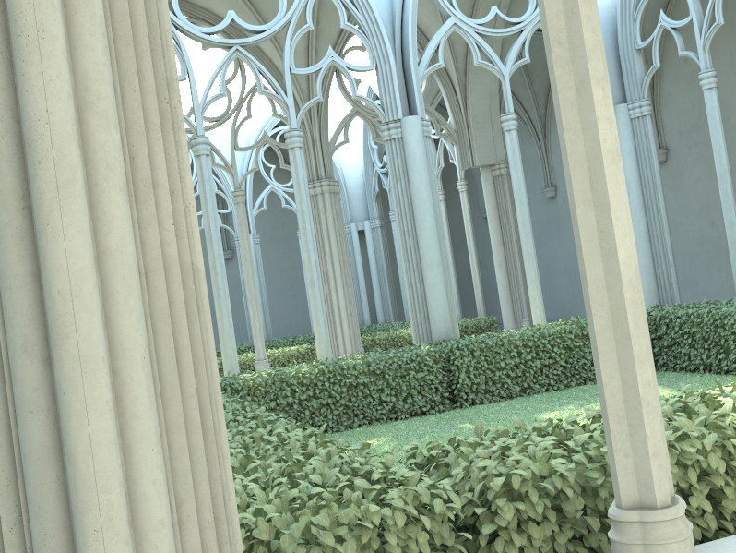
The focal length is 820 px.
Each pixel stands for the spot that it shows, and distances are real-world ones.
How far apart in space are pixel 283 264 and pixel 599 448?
25.8 m

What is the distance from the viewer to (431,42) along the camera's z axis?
11.8m

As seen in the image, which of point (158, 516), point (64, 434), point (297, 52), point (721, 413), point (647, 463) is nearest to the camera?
point (64, 434)

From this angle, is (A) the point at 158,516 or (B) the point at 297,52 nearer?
(A) the point at 158,516

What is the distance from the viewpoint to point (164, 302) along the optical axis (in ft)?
6.96

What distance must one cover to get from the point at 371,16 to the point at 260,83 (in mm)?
1892

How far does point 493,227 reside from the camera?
56.2 feet

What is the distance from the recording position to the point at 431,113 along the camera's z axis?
17.0 m

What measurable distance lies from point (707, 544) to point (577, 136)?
146 centimetres

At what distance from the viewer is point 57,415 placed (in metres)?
1.92

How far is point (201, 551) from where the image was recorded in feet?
6.90

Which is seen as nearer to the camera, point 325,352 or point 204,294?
point 204,294

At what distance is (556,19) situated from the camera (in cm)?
268

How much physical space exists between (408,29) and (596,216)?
9595 mm

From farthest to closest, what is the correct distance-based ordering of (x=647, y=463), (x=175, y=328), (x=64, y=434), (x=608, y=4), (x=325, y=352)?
(x=608, y=4) → (x=325, y=352) → (x=647, y=463) → (x=175, y=328) → (x=64, y=434)

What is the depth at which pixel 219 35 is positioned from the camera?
619 inches

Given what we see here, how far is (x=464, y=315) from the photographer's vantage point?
96.5ft

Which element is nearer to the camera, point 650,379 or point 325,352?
point 650,379

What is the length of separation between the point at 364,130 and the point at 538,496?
72.0 ft

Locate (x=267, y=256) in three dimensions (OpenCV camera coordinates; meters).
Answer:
(-3.53, -0.71, 28.48)

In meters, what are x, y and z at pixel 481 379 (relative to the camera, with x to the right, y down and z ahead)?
(1.46, 1.33, 10.58)

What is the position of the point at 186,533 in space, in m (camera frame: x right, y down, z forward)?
(-0.47, 0.66, 2.10)

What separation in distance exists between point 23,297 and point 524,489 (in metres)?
1.81
